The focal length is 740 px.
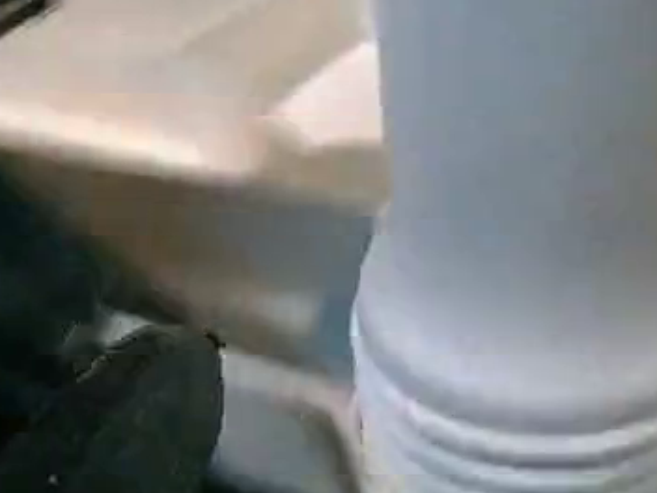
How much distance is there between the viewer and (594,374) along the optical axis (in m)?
0.068

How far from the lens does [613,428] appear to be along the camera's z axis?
70mm

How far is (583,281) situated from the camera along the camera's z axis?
0.215 ft

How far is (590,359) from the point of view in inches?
2.69

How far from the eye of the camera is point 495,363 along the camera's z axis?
7.1 cm

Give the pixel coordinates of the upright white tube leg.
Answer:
[560,127]

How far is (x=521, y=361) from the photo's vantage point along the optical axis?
0.229 feet

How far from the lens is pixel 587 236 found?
0.208 ft

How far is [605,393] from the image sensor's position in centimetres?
6.9
